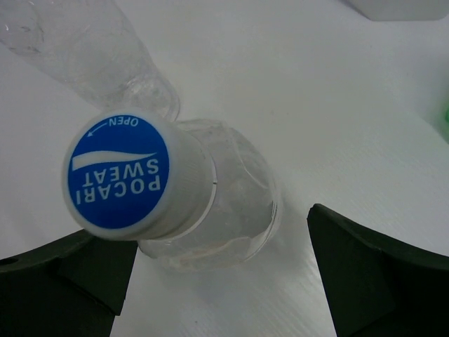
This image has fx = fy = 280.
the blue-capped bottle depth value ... 6.0 cm
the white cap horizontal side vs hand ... left
